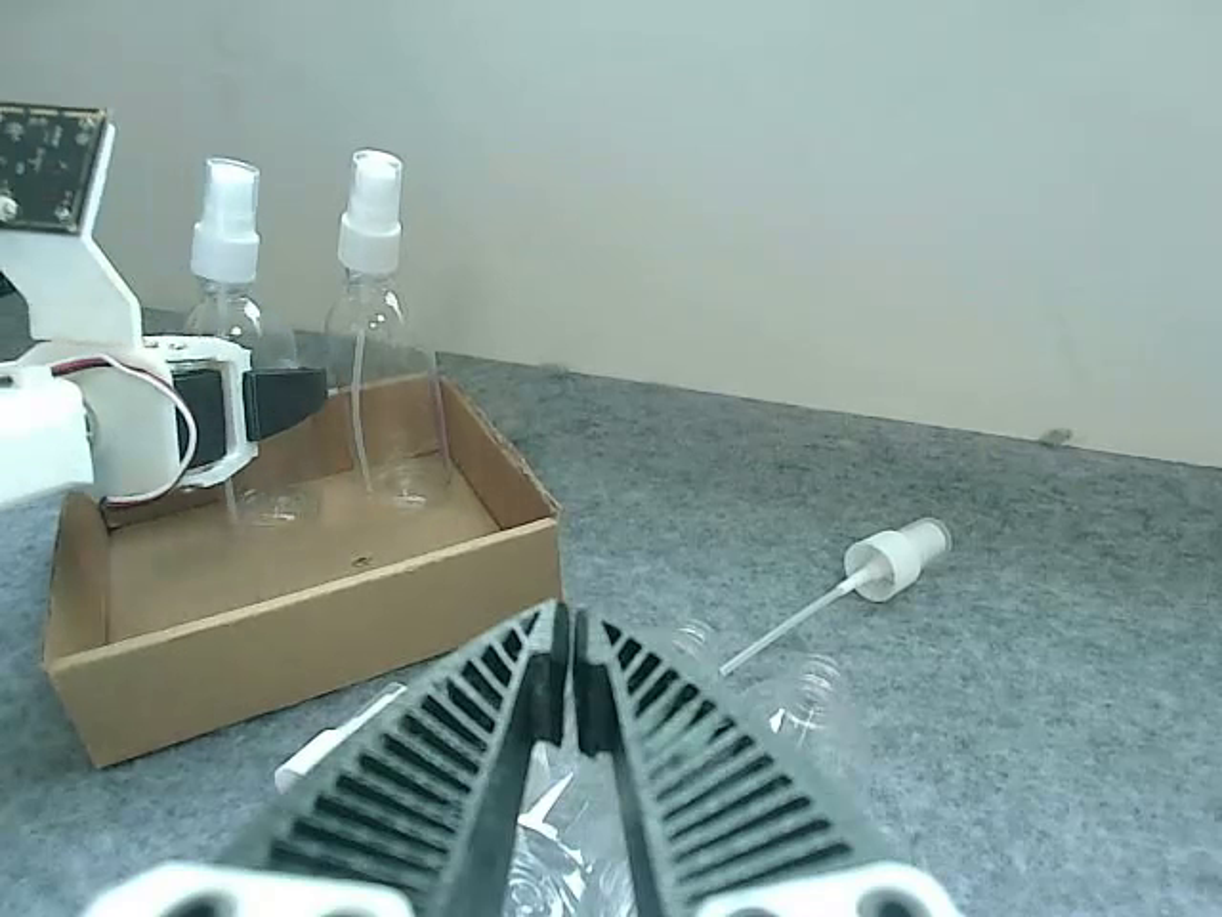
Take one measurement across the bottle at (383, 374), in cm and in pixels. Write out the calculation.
Actual span ≈ 13.7 cm
Edges: (351, 187), (406, 507)
Span in the image = √((406 - 351)² + (507 - 187)²) = 325 px
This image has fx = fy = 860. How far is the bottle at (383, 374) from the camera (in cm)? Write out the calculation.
Distance from the camera = focal length × actual span / span in the image = 860 × 13.7 / 325 = 36.3 cm
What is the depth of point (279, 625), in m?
0.257
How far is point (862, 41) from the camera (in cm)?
36.5
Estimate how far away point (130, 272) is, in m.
0.608
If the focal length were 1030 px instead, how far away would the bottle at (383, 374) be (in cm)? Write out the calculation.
Distance from the camera = focal length × actual span / span in the image = 1030 × 13.7 / 325 = 43.4 cm
